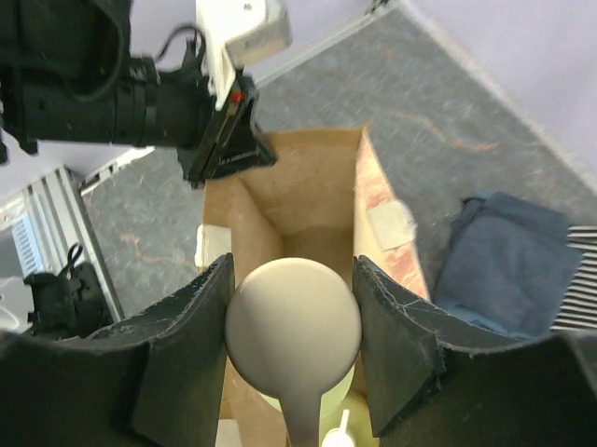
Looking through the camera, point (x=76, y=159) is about 69 cm away.
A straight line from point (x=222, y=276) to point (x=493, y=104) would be 63 cm long.
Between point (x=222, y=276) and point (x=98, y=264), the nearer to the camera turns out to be point (x=222, y=276).
